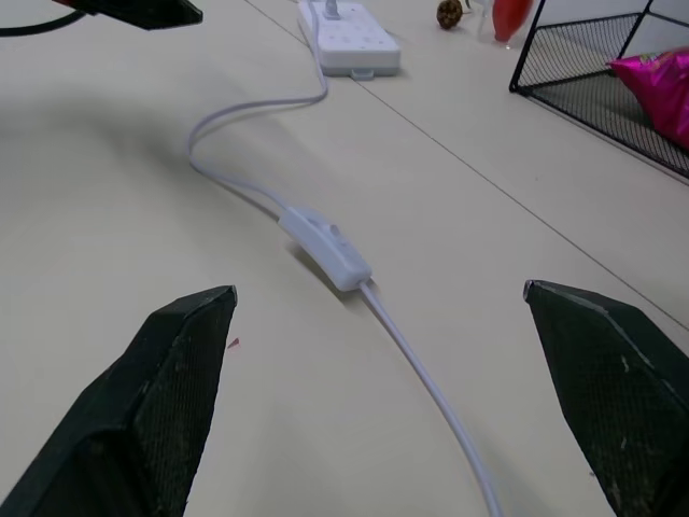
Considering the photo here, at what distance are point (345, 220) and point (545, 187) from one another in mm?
170

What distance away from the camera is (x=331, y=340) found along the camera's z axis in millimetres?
211

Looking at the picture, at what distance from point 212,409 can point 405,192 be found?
0.246 m

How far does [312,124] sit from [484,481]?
0.295m

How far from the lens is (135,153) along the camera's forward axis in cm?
30.6

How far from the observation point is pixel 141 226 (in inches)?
10.02

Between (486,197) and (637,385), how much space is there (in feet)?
0.876

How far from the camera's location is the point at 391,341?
0.214 meters

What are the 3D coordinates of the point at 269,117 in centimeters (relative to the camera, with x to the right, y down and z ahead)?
(-5.9, -12.1, 36.5)

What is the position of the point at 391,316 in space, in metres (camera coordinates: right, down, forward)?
(0.028, 0.031, 0.225)

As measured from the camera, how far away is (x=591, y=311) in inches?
2.99

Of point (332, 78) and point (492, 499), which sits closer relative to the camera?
point (492, 499)

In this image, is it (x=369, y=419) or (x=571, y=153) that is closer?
(x=369, y=419)

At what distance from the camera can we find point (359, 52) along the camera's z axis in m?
0.431

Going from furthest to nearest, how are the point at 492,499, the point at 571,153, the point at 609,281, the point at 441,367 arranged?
the point at 571,153 > the point at 609,281 > the point at 441,367 > the point at 492,499

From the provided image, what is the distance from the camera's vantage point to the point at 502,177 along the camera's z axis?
1.106 ft

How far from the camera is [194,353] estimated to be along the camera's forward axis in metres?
0.076

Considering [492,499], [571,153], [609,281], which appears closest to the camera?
[492,499]

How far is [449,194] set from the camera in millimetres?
313

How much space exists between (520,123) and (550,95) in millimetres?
86

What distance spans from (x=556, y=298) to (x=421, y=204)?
0.216 meters

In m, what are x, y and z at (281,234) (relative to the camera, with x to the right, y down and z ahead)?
(-0.035, -0.015, 0.261)

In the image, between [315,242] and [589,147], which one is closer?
[315,242]
